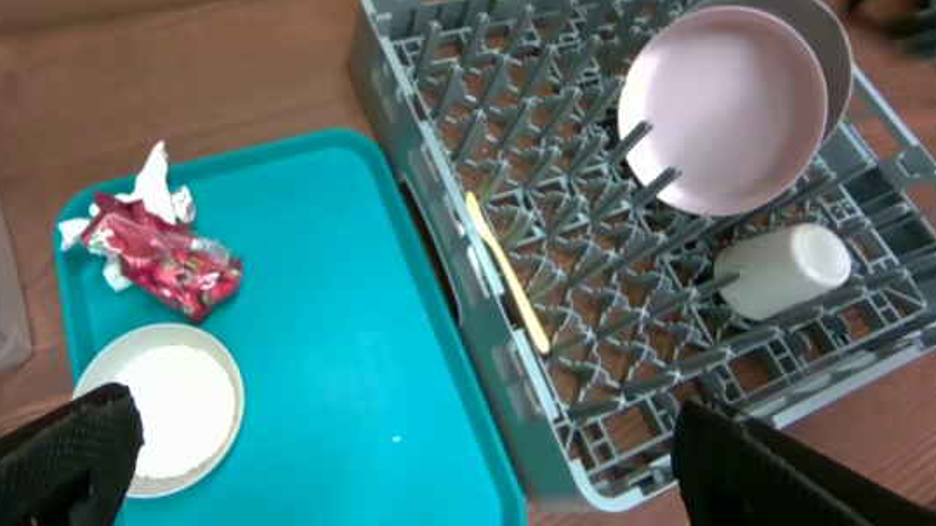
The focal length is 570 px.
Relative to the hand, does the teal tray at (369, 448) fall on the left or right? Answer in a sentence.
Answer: The teal tray at (369, 448) lies to the gripper's left.
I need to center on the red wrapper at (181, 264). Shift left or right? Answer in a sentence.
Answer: To center on the red wrapper at (181, 264), the arm must translate left.
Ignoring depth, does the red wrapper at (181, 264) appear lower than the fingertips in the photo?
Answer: No.
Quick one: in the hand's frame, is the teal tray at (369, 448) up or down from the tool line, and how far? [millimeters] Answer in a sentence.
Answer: The up/down offset of the teal tray at (369, 448) from the tool axis, in the tool frame, is 298 mm down.
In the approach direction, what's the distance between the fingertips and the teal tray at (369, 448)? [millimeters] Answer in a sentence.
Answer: In the pointing direction, the distance still to close between the jaws and the teal tray at (369, 448) is 256 mm.
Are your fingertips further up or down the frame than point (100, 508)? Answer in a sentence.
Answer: The fingertips are further up in the frame.
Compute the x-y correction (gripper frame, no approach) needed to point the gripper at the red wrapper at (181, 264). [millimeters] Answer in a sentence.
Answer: The alignment correction needed for the red wrapper at (181, 264) in gripper coordinates is 179 mm to the left and 158 mm down.
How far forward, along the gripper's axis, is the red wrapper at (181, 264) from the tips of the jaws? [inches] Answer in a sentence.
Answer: In the gripper's forward direction, the gap from the tips to the red wrapper at (181, 264) measures 12.2 in.
